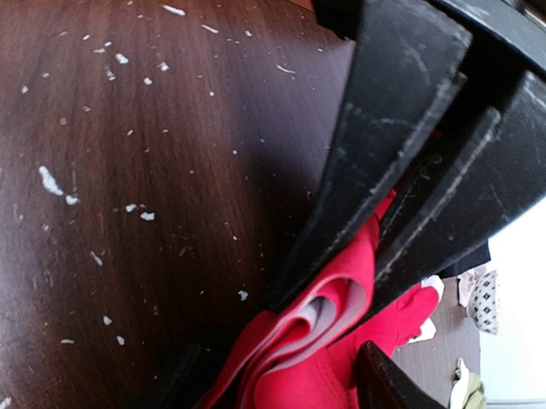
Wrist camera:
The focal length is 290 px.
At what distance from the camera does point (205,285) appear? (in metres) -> 0.106 m
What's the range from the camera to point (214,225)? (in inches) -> 4.5 in
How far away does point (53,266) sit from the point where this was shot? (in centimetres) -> 7.0 cm
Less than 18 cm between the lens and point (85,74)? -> Yes
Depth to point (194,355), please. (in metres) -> 0.080 m
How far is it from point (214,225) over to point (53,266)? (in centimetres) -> 6.4 cm
